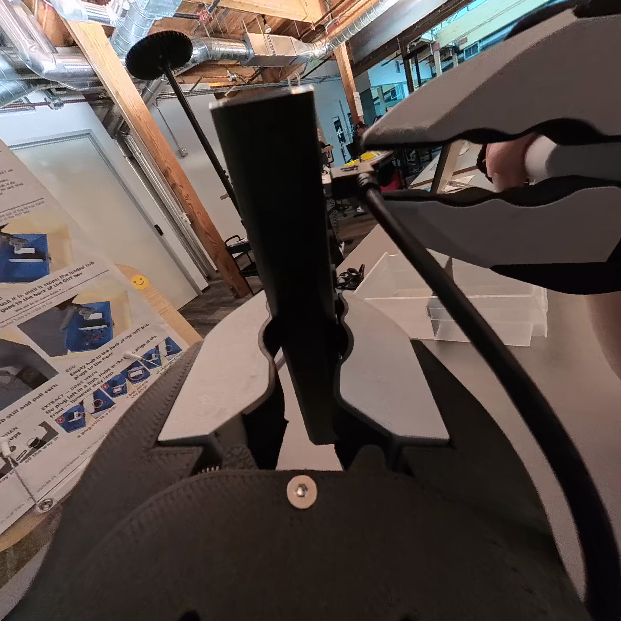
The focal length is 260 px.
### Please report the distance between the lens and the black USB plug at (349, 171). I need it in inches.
Its depth is about 3.5 in.

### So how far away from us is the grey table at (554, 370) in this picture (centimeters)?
Close to 35.1 cm.

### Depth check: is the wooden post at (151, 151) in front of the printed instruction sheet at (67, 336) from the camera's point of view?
No

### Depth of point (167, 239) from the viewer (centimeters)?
Looks like 381.7 cm.

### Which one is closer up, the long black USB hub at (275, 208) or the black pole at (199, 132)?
The long black USB hub.

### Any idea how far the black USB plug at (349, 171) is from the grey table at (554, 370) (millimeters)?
Roughly 429 mm in a straight line.

